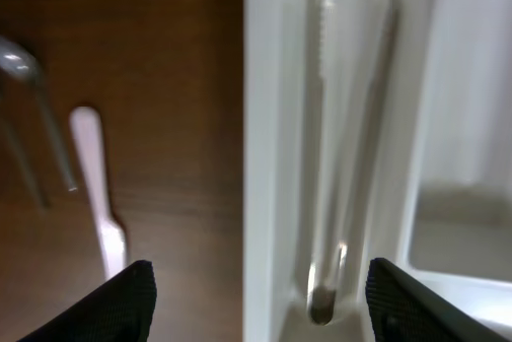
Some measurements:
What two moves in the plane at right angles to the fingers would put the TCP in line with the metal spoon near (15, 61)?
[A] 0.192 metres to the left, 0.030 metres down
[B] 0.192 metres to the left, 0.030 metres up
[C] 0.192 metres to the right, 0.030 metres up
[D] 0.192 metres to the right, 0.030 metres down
B
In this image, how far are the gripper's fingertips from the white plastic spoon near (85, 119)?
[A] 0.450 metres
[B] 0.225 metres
B
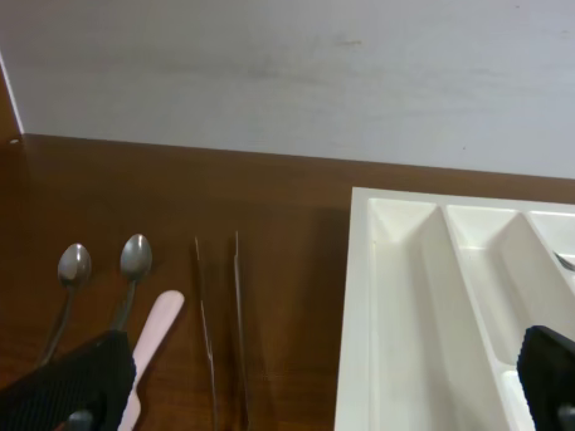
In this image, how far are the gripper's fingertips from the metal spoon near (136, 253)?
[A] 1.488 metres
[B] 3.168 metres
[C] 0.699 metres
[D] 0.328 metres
D
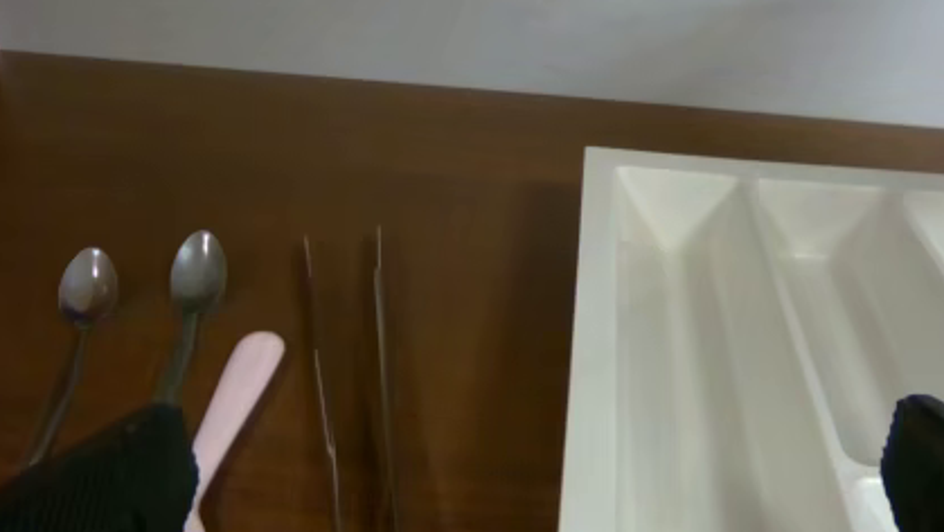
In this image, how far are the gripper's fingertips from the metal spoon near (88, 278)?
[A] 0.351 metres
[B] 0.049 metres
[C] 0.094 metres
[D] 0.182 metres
A
